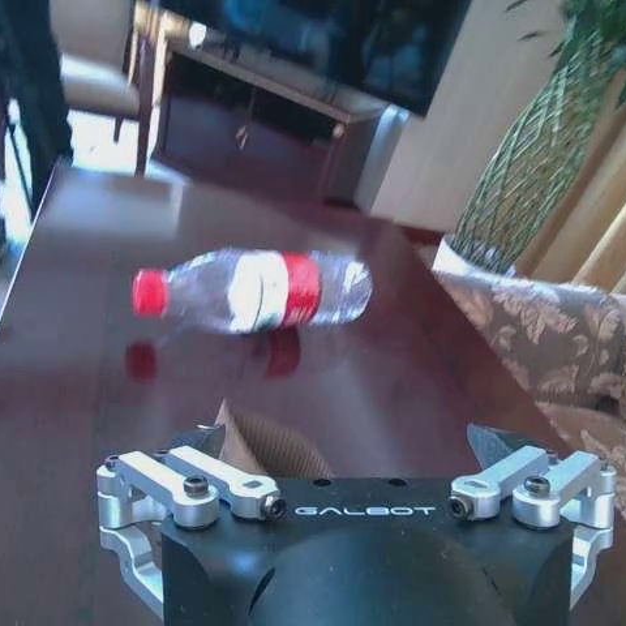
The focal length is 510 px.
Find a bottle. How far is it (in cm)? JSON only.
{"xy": [231, 290], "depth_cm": 39.4}
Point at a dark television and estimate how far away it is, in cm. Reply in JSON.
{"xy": [385, 48], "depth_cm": 214.7}
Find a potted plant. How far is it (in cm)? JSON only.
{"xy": [532, 168], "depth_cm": 184.4}
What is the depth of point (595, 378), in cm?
128.5
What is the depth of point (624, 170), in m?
2.227
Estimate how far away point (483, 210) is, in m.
2.023
